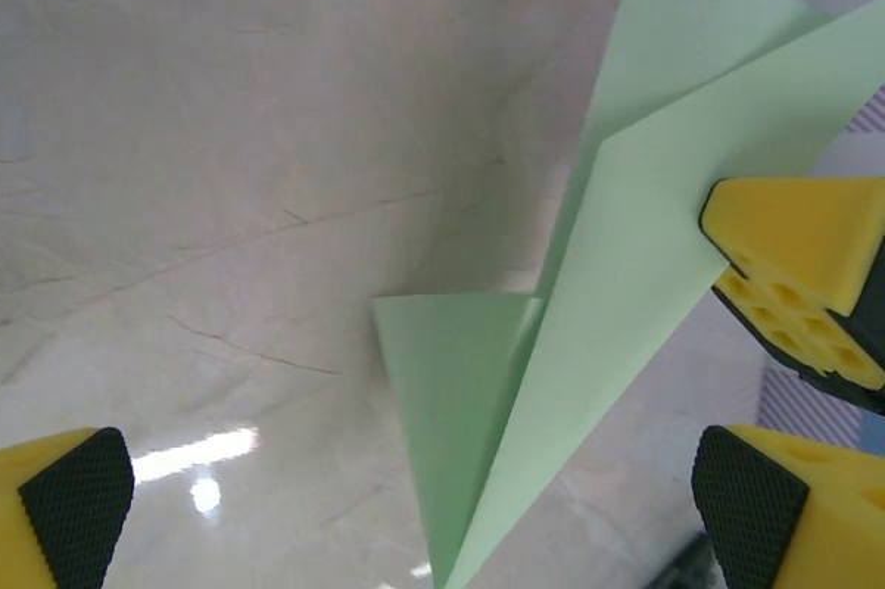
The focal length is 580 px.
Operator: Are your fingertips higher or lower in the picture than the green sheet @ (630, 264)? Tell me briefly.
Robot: The fingertips are lower in the picture.
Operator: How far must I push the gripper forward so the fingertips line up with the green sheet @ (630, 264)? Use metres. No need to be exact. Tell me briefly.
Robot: The along-axis distance from the fingertips to the green sheet @ (630, 264) works out to 0.07 m.
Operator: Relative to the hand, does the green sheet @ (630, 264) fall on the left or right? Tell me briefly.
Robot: From the hand's current position, the green sheet @ (630, 264) is to the right.
